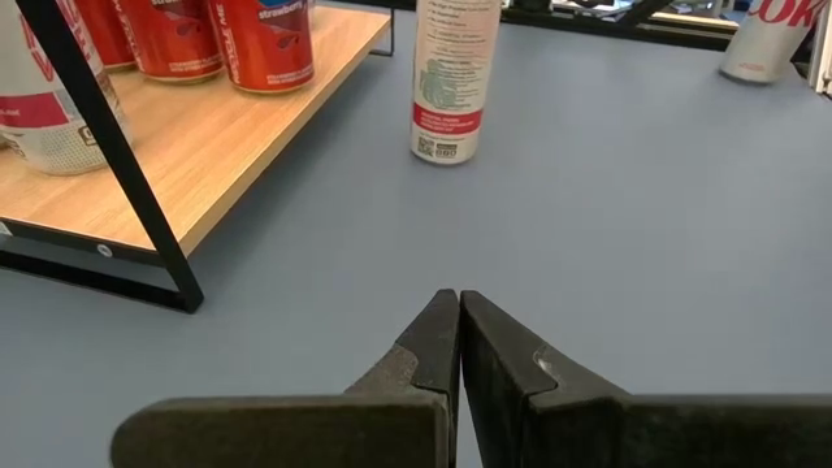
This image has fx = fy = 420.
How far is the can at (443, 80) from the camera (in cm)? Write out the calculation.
True size ≈ 5.4 cm
Endpoints: (414, 79), (488, 83)
Apparent size = √((488 − 414)² + (83 − 79)²) = 74 px
Distance = focal length × true size / apparent size = 420 × 5.4 / 74 = 30.6 cm
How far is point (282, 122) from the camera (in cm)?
29.5
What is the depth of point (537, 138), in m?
0.40
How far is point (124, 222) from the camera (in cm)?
21.0
